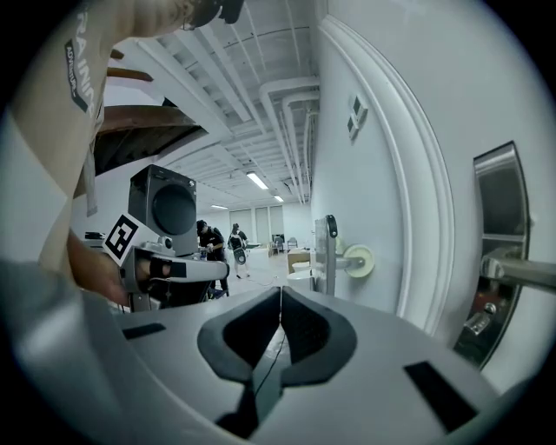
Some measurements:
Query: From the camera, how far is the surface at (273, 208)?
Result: Close to 4.218 m.
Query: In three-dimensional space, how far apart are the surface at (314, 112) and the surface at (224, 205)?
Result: Roughly 3.807 m in a straight line.
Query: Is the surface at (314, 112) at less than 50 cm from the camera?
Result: no
